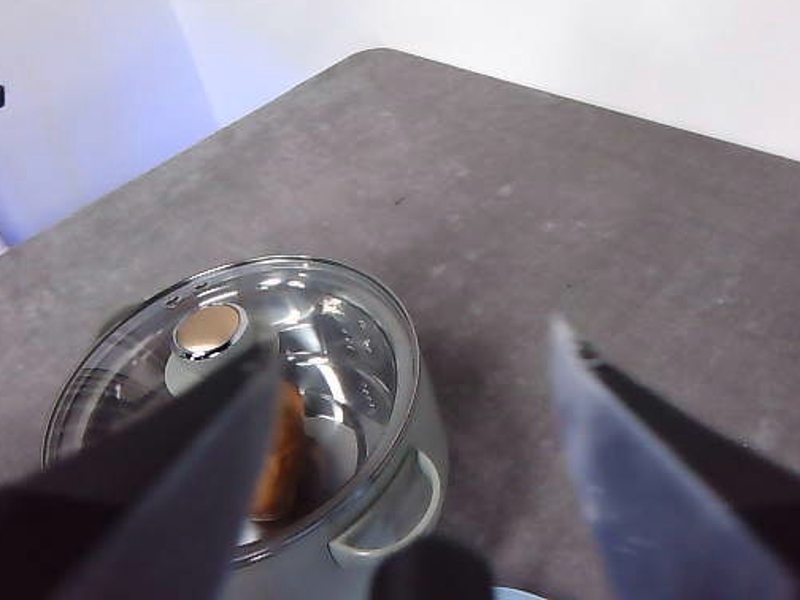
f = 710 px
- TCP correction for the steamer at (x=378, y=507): Left by 23 millimeters, down by 223 millimeters.
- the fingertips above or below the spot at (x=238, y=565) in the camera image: Above.
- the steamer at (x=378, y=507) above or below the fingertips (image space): Below.
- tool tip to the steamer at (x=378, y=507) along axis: 199 millimeters.
